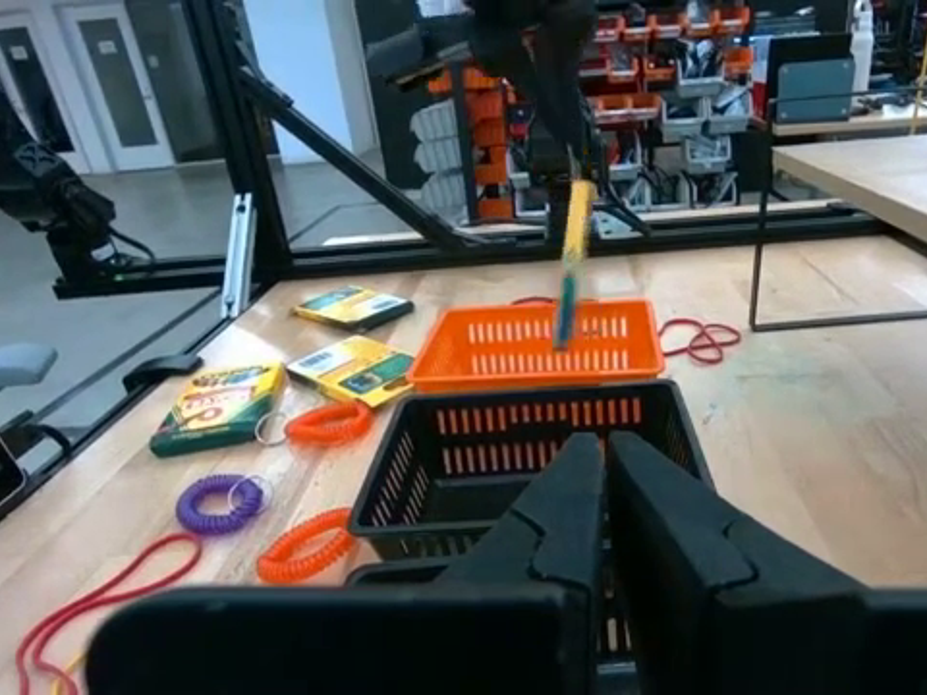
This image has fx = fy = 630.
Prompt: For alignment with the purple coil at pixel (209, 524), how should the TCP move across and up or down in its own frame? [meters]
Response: 0.194 m to the left, 0.156 m down

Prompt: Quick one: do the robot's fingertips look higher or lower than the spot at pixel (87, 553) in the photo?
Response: higher

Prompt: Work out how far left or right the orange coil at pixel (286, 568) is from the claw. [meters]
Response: 0.135 m to the left

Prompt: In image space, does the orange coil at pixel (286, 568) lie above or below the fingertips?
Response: below

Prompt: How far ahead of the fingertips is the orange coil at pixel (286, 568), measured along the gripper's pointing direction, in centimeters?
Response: 15.6 cm

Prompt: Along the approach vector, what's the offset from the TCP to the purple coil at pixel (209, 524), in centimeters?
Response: 19.7 cm

